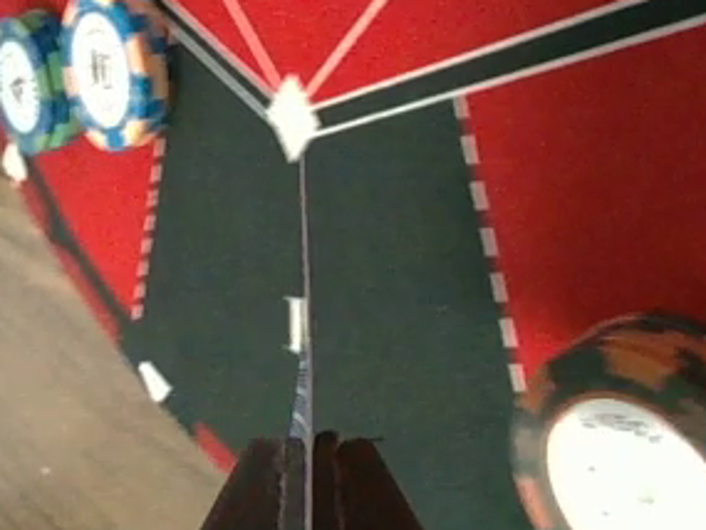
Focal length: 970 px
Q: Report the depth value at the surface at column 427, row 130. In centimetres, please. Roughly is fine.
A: ~16 centimetres
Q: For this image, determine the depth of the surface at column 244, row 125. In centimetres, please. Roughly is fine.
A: ~20 centimetres
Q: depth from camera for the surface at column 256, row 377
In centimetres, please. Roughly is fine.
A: ~23 centimetres
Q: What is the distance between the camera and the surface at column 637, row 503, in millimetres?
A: ~133 millimetres
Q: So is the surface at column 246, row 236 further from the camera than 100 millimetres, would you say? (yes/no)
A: yes
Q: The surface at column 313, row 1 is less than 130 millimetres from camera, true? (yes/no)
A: no
